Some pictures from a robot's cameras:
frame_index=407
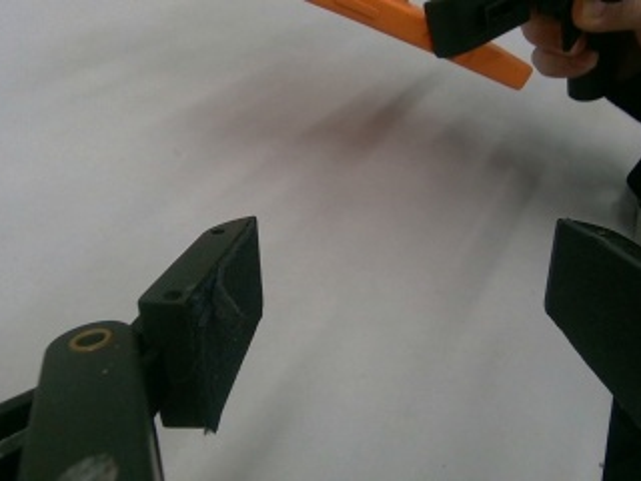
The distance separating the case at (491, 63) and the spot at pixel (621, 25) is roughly 2.6in.
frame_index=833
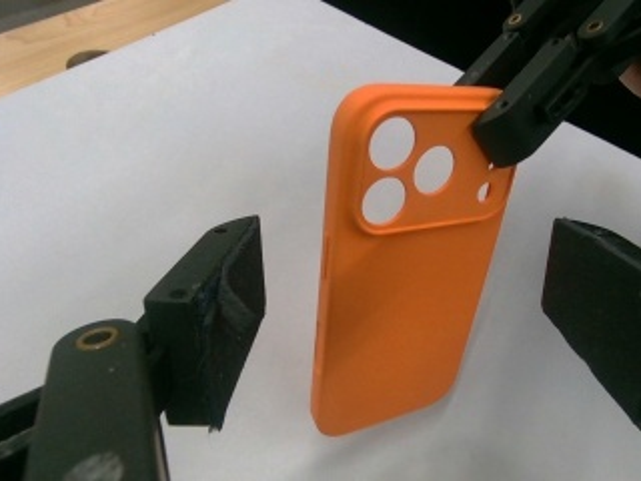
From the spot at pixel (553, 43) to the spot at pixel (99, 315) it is 9.8in.
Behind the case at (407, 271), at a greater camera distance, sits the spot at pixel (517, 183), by 8.2in.
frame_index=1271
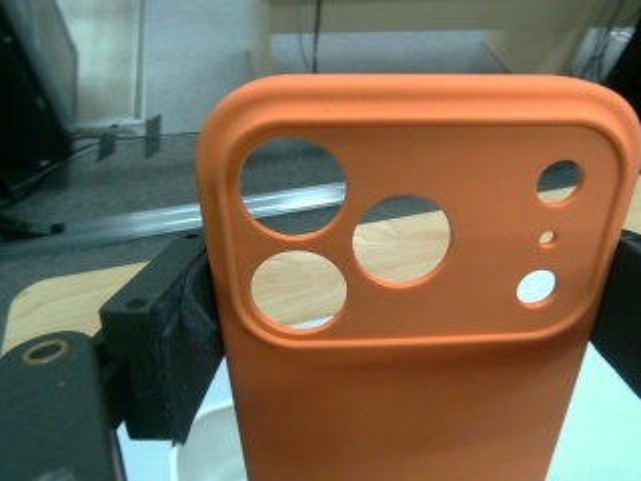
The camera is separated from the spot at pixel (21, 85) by 46.3in.
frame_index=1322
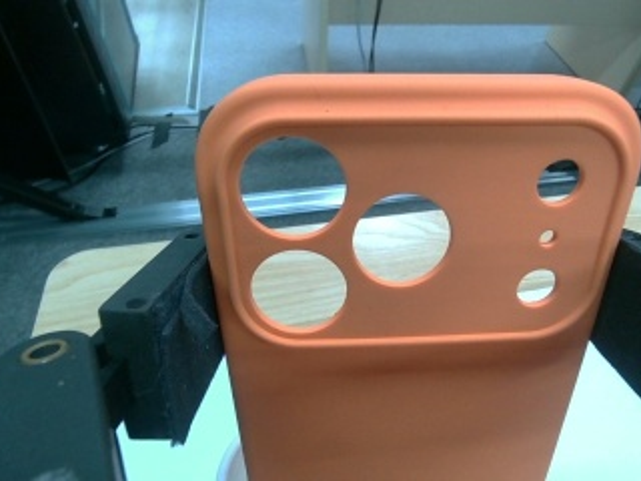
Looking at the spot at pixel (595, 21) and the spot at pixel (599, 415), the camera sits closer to the spot at pixel (599, 415).
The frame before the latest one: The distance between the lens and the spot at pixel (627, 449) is 11.4in.
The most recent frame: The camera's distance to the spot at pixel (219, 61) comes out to 67.4in.
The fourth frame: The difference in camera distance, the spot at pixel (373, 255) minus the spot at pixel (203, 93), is -48.6in.
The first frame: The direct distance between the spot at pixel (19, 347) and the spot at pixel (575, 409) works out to 9.2in.
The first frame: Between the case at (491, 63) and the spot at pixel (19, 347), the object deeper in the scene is the case at (491, 63).
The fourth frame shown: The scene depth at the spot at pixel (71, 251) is 44.3in.
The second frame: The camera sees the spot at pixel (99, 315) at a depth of 9.7in.
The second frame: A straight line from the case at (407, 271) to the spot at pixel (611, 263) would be 3.3in long.
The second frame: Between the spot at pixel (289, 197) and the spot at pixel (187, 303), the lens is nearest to the spot at pixel (187, 303).
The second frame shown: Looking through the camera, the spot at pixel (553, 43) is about 5.3in away.
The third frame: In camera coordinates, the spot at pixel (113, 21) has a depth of 76.5in.
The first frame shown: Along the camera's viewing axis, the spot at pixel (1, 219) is 7.1in out.
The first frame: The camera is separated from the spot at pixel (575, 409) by 7.9in.
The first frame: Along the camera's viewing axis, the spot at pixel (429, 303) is 8.3in out.
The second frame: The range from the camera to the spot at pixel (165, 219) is 11.5in.
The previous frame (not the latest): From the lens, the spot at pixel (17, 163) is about 51.1in away.
